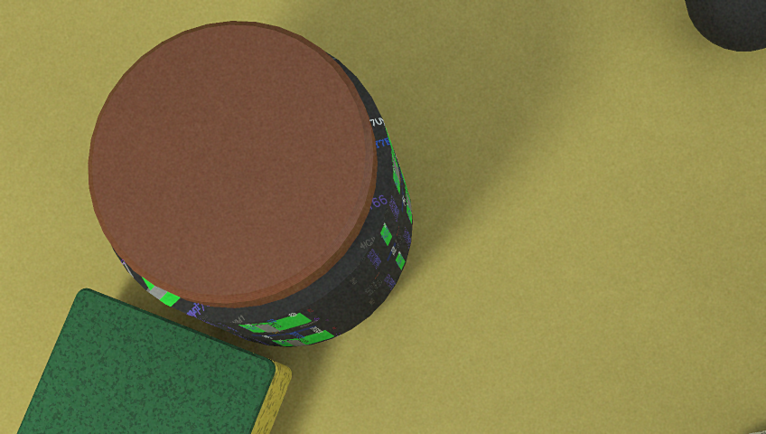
Prompt: Which one is farther, camera-wise: the point at <382, 349> or the jar near <251, 184>?
Response: point at <382, 349>

Prompt: The point at <266, 86> or the point at <11, 279>, which one's closer?
Response: point at <266, 86>

Prompt: Please compare the point at <708, 346> and the point at <334, 156> and say which is nearer to the camera.
Response: point at <334, 156>

Prompt: the depth at the point at <456, 160> in millimeters? Leave out the unit.
Response: 428

Prompt: please estimate depth for the point at <266, 2>
(in millimeters) Leave out the unit.
Response: 449

Prompt: In three-dimensional space, how far apart are the jar near <251, 184> and the point at <382, 349> in millimeters? Leave out the unit.
Response: 116

